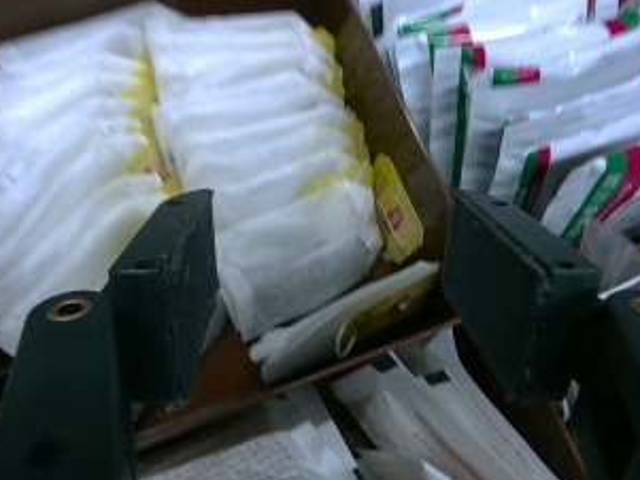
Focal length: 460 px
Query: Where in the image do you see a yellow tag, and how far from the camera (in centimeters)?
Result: column 398, row 211, 14.9 centimetres
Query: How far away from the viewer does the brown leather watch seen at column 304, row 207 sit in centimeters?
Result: I don't see the brown leather watch anywhere in the frame.
